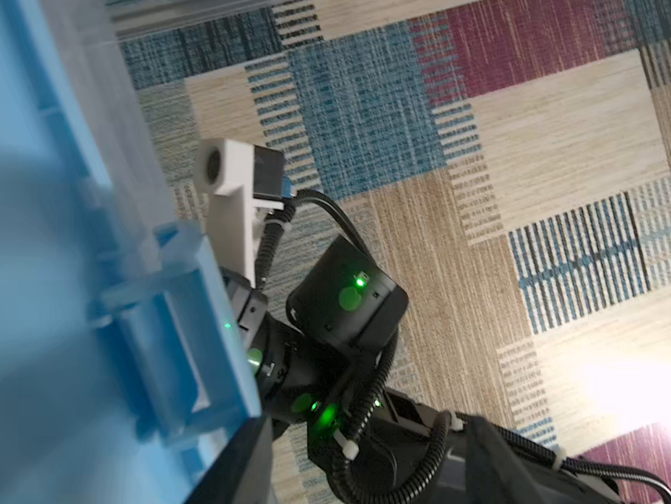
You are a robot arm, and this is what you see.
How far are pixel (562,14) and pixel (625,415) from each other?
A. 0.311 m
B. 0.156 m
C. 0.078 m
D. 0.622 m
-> D
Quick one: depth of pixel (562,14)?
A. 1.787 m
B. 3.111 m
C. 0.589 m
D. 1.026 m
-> C
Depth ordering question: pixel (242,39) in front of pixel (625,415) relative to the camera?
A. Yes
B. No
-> A
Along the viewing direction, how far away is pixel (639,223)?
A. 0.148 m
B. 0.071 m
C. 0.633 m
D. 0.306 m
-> C
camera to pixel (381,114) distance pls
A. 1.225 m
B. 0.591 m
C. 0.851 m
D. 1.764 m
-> B
